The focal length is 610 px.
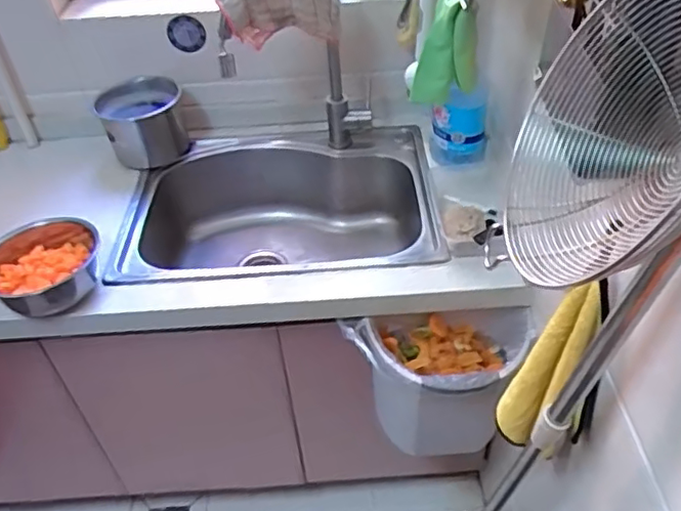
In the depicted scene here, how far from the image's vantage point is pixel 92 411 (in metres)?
1.239

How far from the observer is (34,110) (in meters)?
1.315

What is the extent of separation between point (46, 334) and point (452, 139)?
78.3 centimetres

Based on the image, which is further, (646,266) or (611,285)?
(611,285)

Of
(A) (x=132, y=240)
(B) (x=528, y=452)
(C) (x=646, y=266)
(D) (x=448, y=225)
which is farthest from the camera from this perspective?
(A) (x=132, y=240)

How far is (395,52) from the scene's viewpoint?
1251 mm

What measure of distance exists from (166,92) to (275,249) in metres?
0.400

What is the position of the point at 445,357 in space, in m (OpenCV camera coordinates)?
(0.174, 0.168, 1.013)

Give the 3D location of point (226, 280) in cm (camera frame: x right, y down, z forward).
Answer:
(-18.6, 4.0, 101.1)

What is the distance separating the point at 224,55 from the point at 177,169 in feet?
1.147

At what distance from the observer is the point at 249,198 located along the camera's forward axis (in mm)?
1358

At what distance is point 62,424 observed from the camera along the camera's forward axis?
1259mm

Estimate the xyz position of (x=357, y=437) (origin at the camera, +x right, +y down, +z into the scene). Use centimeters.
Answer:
(3.9, 40.7, 138.4)

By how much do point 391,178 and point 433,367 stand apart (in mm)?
443

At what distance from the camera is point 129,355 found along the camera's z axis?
1144mm

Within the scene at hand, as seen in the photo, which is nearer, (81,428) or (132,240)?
(132,240)

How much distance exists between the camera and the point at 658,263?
50.7 centimetres

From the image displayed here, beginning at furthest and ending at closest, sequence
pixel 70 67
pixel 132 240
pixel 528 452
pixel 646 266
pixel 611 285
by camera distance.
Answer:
pixel 70 67 > pixel 132 240 > pixel 528 452 > pixel 611 285 > pixel 646 266

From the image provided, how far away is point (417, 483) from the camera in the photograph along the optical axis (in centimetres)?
149.6

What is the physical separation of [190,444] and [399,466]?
0.470 metres

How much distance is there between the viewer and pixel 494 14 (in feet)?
3.539

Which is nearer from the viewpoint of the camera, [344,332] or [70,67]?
[344,332]

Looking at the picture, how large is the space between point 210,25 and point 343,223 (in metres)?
0.507
